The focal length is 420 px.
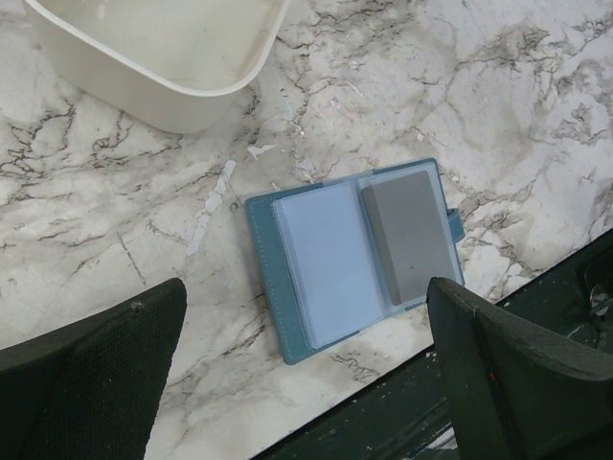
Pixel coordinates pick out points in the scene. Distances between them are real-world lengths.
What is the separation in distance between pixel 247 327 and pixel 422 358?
0.140 m

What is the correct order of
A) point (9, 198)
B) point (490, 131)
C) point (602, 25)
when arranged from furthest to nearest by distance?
point (602, 25) → point (490, 131) → point (9, 198)

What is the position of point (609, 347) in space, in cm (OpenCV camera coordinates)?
(30.3, 11.7, 39.4)

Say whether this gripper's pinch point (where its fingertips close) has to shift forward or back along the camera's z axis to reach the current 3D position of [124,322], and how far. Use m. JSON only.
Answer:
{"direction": "back", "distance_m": 0.045}

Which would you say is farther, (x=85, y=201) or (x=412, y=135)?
(x=412, y=135)

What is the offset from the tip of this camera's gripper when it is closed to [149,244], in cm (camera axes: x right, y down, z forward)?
(-8.7, -1.2, 8.7)

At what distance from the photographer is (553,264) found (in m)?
0.372

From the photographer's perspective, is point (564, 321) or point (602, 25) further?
point (602, 25)

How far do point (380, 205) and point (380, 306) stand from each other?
6.8 centimetres

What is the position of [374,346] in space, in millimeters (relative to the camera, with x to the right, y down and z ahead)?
(48, 82, 290)

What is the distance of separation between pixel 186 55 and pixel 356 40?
0.404 feet

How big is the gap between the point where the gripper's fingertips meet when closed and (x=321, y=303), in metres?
0.113

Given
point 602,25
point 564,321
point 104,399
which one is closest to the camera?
point 104,399

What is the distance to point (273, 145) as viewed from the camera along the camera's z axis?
0.881 ft

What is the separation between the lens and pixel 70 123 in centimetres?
22.4

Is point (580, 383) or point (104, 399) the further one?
point (104, 399)

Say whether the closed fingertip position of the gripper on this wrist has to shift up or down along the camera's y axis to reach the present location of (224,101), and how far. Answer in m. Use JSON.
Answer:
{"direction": "up", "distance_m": 0.078}

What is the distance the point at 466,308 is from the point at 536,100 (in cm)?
34.7

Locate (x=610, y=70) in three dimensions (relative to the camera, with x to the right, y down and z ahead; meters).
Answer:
(0.326, -0.171, 0.426)

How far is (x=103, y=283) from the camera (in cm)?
22.6

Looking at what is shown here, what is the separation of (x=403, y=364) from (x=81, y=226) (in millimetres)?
230

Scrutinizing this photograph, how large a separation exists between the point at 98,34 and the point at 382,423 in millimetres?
301

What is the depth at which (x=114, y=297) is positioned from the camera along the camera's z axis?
0.227 m

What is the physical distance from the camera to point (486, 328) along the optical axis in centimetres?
9.6

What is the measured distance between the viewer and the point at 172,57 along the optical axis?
0.246 metres

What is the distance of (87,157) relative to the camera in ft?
0.742

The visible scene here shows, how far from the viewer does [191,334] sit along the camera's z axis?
0.794ft
